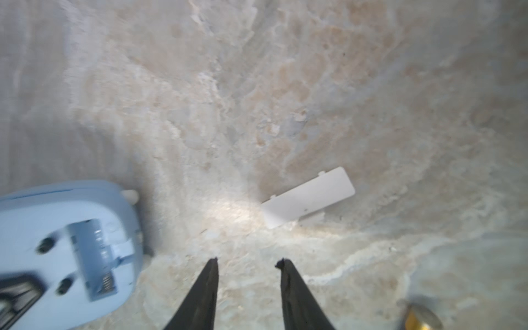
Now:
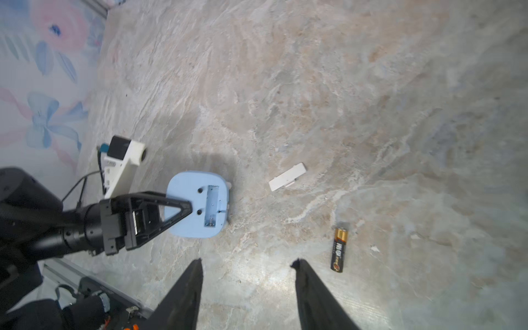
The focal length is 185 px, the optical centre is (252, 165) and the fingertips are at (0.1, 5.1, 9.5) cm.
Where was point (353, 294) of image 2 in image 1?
out of view
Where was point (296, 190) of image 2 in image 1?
[323, 226]
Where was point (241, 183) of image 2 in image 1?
[200, 202]
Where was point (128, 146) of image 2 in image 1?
out of view
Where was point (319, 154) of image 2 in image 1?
[393, 148]
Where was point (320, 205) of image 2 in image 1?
[377, 261]
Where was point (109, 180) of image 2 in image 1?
out of view
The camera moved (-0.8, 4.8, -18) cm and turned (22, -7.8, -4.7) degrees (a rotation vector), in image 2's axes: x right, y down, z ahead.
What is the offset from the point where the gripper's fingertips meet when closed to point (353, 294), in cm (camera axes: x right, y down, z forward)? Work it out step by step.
Match in image 1: out of view, so can't triangulate
Depth by eye ≈ 22.5 cm
Right of the camera ≈ 12.3 cm
Down from the camera ≈ 14.7 cm
Offset = (right, down, depth) - fingertips = (12.3, 14.7, 22.5) - (0.1, 5.1, 9.5) = (12.2, 9.6, 13.0) cm
Between the fingers? no
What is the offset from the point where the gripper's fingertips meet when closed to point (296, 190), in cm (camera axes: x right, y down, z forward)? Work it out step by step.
Match in image 1: (323, 226)
Lens distortion: small
Without the rotation = (323, 226) rotated by (-22, 7.8, 4.7) degrees = (367, 341)
Parallax in y = 341 - 190 = 151 px
Pixels from centre = 341 - 165 = 176 px
Depth = (focal length · move down - pixels from centre · move ahead) / parallax = (185 · 4.8 - 176 · (-18)) / 151 = (888 - (-3168)) / 151 = 4056 / 151 = 26.9 cm
Right of the camera ≈ 6.4 cm
Down from the camera ≈ 3.4 cm
Offset = (right, down, depth) - fingertips = (6.4, 3.4, 26.9) - (0.1, 5.1, 9.5) = (6.3, -1.7, 17.4) cm
Between the fingers? no
